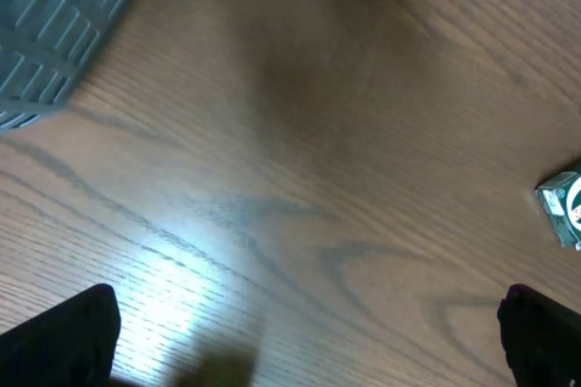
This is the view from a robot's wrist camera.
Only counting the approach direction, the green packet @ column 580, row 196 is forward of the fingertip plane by 234 mm.
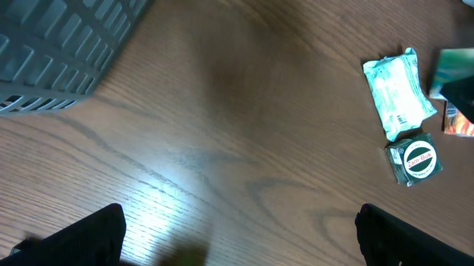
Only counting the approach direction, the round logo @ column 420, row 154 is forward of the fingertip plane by 235 mm.
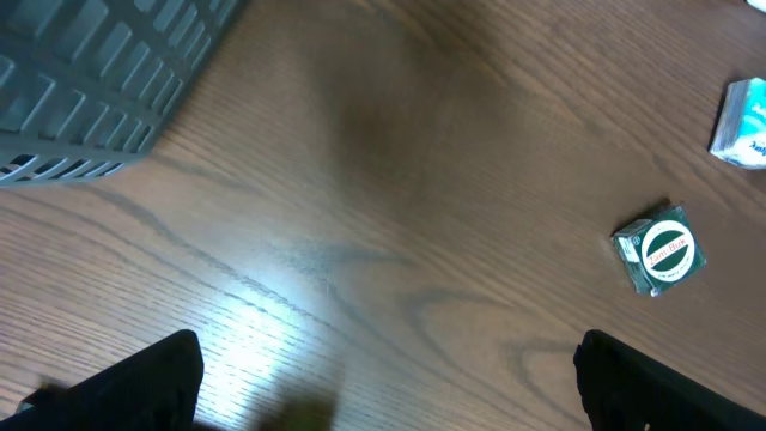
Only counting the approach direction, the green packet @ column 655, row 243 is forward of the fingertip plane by 234 mm.
